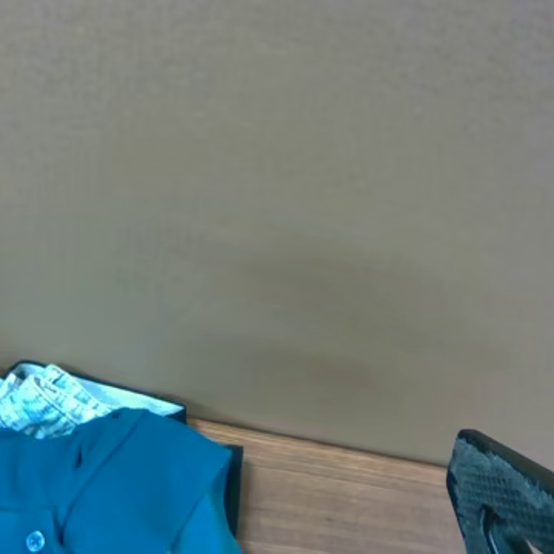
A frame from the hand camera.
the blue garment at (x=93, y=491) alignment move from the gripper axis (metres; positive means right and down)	[-0.076, 0.194]
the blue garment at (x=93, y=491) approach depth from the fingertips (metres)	0.157
